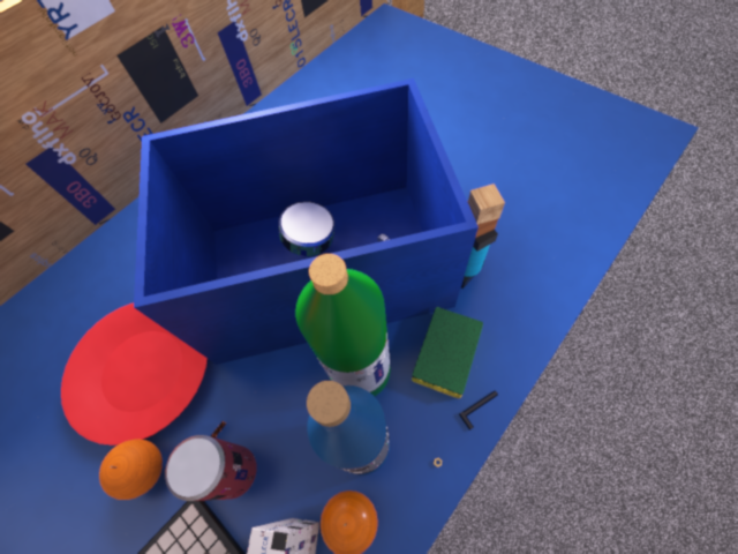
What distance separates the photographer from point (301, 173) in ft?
2.19

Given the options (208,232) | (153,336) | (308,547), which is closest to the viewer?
(308,547)

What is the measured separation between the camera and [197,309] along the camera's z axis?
1.536ft

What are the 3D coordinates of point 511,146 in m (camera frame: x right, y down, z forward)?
(0.275, -0.253, 0.791)

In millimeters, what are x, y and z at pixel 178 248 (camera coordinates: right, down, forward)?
(-261, -39, 561)

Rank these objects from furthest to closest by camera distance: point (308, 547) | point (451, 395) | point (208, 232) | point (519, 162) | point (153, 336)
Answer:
point (519, 162), point (208, 232), point (153, 336), point (451, 395), point (308, 547)

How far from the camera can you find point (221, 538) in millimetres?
508

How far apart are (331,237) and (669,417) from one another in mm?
1416

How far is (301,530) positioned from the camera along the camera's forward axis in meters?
0.43

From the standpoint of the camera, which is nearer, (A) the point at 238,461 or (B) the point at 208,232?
(A) the point at 238,461

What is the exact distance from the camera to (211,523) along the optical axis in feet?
1.70

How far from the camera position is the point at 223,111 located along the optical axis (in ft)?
2.76

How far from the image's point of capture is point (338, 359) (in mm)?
407

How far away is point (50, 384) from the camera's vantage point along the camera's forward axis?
0.63m

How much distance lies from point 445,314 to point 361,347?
248 millimetres

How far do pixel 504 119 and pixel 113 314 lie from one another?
0.80 meters

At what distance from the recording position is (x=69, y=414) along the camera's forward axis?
1.918 feet

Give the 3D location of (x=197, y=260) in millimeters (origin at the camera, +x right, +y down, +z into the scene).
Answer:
(-261, -25, 624)

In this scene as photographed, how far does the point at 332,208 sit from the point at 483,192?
0.32 metres

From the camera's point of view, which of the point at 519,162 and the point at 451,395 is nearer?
the point at 451,395

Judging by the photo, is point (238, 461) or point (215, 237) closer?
point (238, 461)

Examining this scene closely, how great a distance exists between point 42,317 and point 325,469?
0.54 metres

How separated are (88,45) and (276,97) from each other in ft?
1.22
